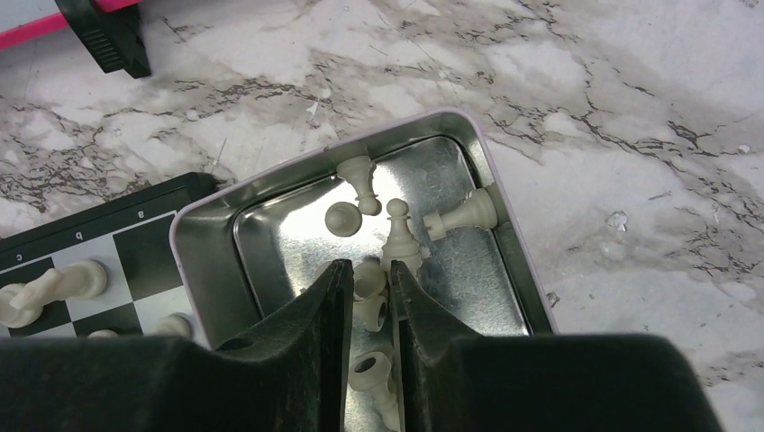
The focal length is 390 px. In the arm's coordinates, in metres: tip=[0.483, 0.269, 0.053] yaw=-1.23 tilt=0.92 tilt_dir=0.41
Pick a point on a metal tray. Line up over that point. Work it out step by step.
Metal tray: pixel (253, 242)
Where the gripper would land: (377, 263)
Offset right in the picture: about -0.059 m
Offset up in the picture: about 0.009 m
Picture right, in the arm's axes = (cos(yaw), sin(yaw)) = (cos(-1.23), sin(-1.23)) = (0.334, -0.942)
Picture up, in the arm's axes = (-sin(yaw), cos(yaw)) = (0.942, 0.334)
Move = offset right * picture right + offset up * picture up = -0.059 * (0.334, -0.942) + 0.009 * (0.942, 0.334) = (-0.011, 0.059) m
New position = tip + move = (0.483, 0.269) + (-0.011, 0.059) = (0.472, 0.328) m
Length of the move = sqrt((-0.011)^2 + 0.059^2) = 0.060 m
Already lined up (within 0.02 m)? 0.060 >= 0.02, so no
